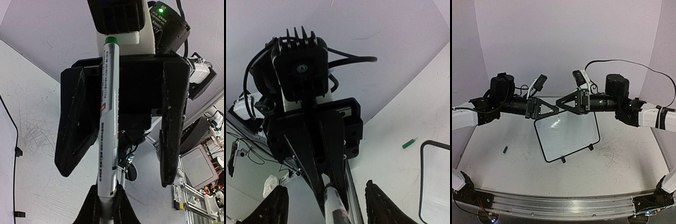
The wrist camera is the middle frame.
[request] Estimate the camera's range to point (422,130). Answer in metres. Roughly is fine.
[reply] 0.46 metres
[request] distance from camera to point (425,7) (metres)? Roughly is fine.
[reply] 0.52 metres
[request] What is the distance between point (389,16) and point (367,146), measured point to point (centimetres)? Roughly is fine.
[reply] 52 centimetres
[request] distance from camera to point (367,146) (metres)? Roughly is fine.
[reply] 0.61 metres
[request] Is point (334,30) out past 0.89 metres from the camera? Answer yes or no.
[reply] no
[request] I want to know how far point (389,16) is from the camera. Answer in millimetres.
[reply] 536 millimetres
